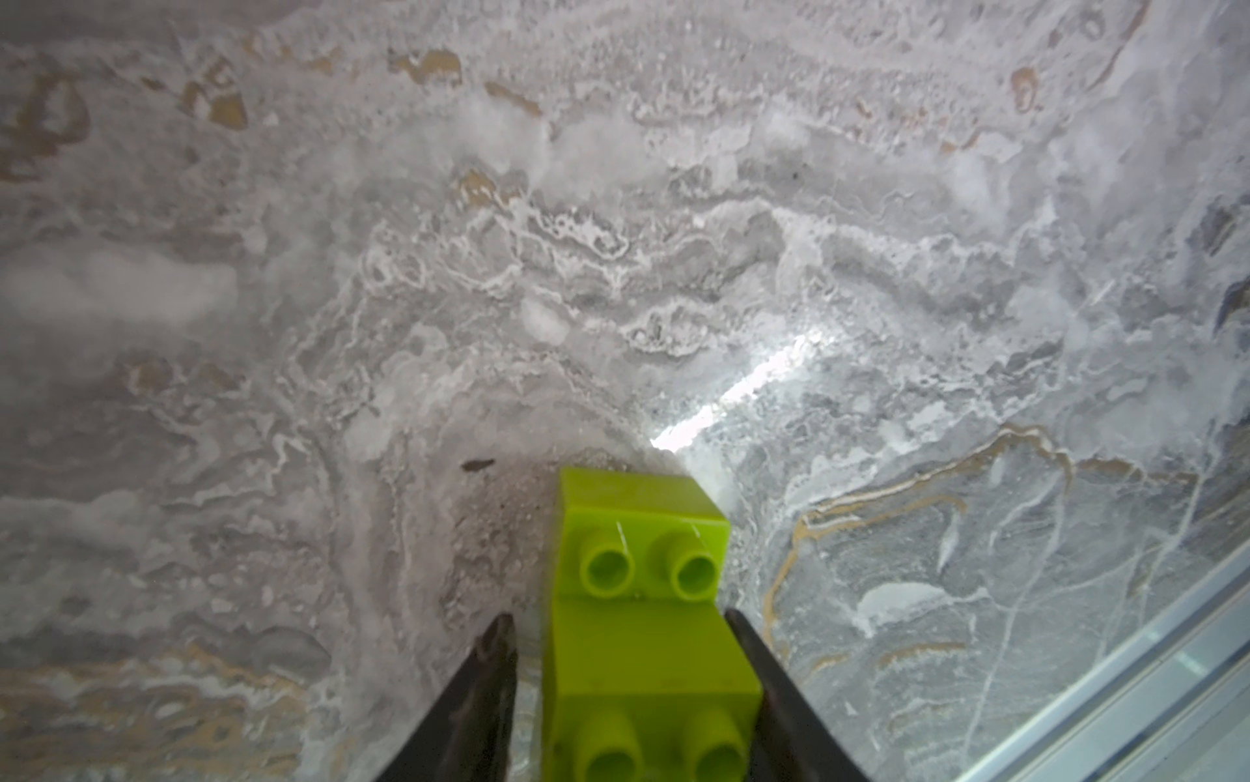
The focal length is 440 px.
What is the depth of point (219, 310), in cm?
7.8
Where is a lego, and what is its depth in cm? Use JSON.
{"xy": [653, 693], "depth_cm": 6.4}
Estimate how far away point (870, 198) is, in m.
0.097
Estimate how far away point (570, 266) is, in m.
0.088
